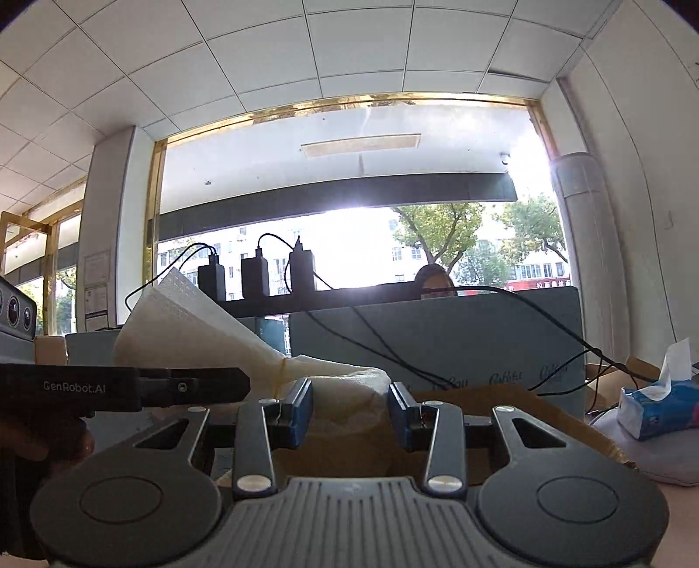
What is the range offset of the spot at (x=110, y=306) behind the black strip located at (x=260, y=305)? (in cm) 129 cm
camera distance: the spot at (x=397, y=125) less than the spot at (x=460, y=182)? Yep
Which is at a greater distance from the camera, the spot at (x=364, y=304) or the spot at (x=166, y=117)? The spot at (x=166, y=117)
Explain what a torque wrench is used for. A torque wrench is used to tighten a nut or bolt to a specific torque.
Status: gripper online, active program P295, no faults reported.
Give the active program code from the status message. The active program code is P295.
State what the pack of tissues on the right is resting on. The pack of tissues is resting on a pale grey, cushion-like object.
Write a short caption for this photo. Gripper at work near a large window
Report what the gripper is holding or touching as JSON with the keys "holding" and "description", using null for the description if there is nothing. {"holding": true, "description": "crumpled white paper-like or cloth-like sheet"}
